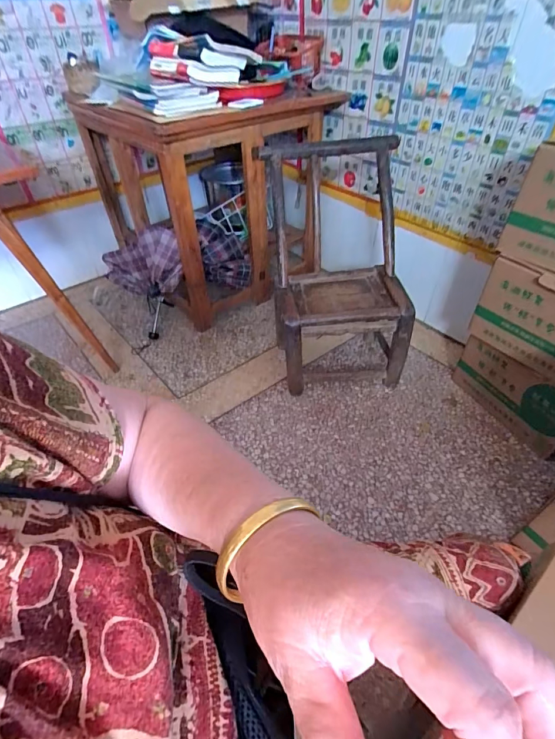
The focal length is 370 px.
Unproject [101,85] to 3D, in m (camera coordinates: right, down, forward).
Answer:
(-0.548, -0.870, 1.264)

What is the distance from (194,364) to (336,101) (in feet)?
3.208

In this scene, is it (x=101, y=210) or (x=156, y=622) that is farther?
(x=101, y=210)

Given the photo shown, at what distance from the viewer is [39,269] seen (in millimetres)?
1082

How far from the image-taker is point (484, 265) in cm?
121.9

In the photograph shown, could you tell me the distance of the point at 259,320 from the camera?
5.158 ft

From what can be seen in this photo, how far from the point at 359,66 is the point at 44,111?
113.9 cm

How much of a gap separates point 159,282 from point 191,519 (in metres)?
1.298

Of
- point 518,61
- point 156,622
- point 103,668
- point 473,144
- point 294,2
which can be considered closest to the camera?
point 103,668

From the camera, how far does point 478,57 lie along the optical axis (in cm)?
98.3

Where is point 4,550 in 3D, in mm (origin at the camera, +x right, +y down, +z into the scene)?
(-124, 84, 164)

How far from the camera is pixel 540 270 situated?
35.19 inches

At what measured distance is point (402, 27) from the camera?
1.081 metres

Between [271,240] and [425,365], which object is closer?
[425,365]

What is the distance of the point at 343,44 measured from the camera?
121.7cm

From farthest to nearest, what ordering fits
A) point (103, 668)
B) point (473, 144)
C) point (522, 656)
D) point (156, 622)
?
point (473, 144) > point (156, 622) > point (103, 668) > point (522, 656)

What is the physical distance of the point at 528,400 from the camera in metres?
1.018

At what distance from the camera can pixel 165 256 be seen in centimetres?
132.3

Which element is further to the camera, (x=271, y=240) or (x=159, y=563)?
(x=271, y=240)

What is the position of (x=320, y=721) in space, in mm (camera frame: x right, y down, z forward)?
(14, 115, 111)

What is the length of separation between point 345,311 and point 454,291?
497 mm

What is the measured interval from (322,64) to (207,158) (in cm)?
63.6

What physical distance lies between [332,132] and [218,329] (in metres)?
0.824
